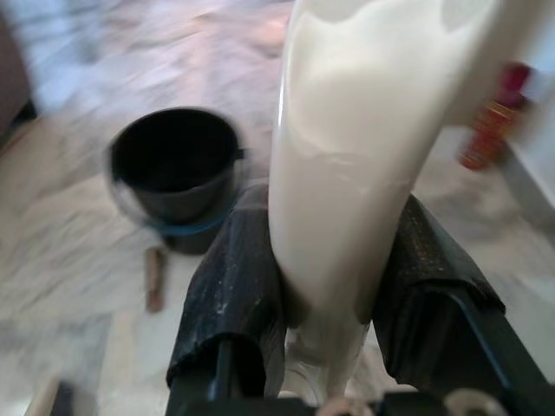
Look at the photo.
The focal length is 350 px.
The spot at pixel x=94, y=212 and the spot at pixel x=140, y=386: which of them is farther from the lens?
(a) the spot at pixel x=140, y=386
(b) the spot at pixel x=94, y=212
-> b
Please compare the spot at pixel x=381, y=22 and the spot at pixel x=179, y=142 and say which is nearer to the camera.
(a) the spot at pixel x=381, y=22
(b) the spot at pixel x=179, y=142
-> a
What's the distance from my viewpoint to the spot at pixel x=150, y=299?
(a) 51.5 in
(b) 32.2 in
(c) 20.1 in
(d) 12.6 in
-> b
